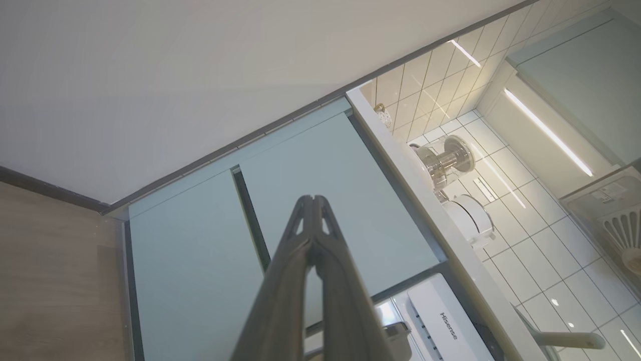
<question>How far from the camera would you say the point at <329, 133> is (inches)? Digits only.</question>
<answer>29.4</answer>
<question>Is the point at <419, 310> less than 14 inches from the camera? True or false?</question>
<answer>false</answer>
<question>Tell me the distance from the camera to the point at <526, 138>. [inches] Digits only.</question>
<answer>40.5</answer>
